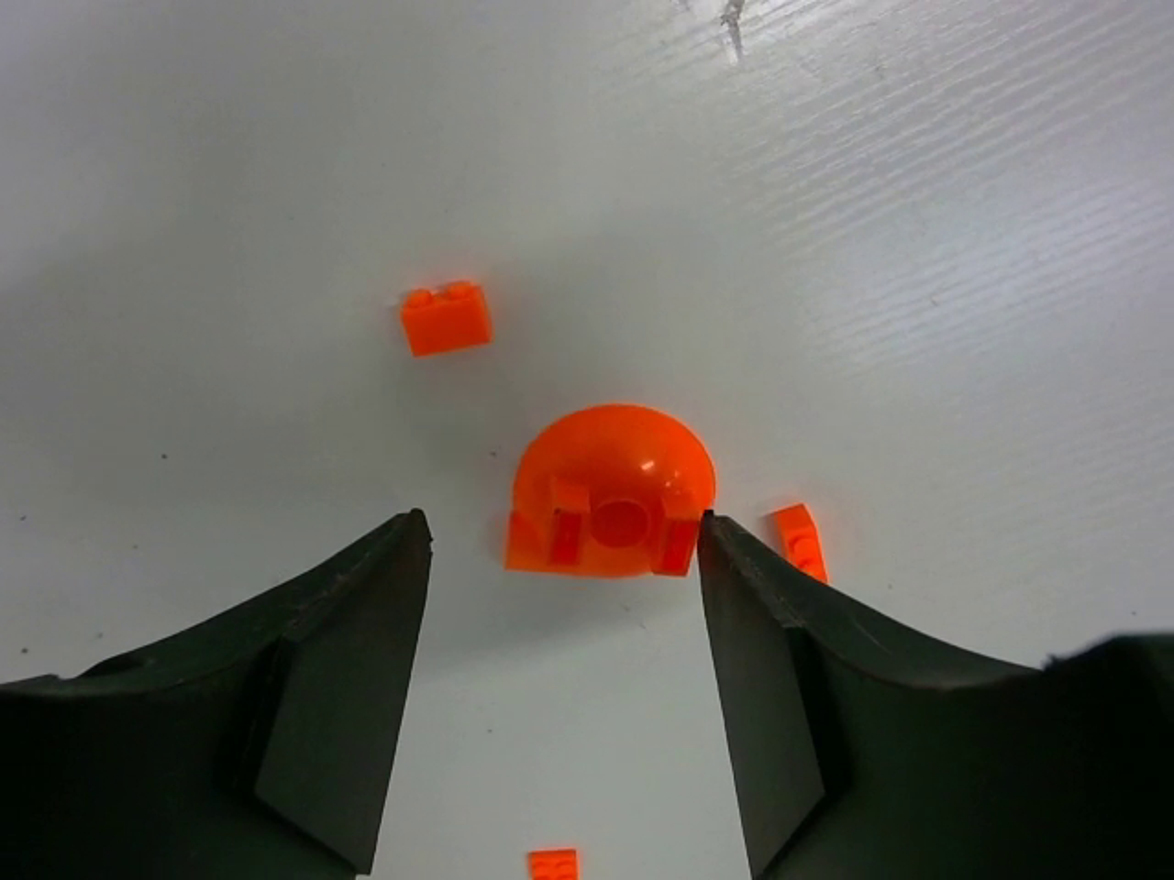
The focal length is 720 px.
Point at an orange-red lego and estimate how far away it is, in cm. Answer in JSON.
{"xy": [446, 319], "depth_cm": 13.9}
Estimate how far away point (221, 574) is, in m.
0.174
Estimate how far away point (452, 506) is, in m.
0.168
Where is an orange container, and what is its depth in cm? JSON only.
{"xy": [617, 481], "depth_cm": 15.2}
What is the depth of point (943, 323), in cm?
15.2
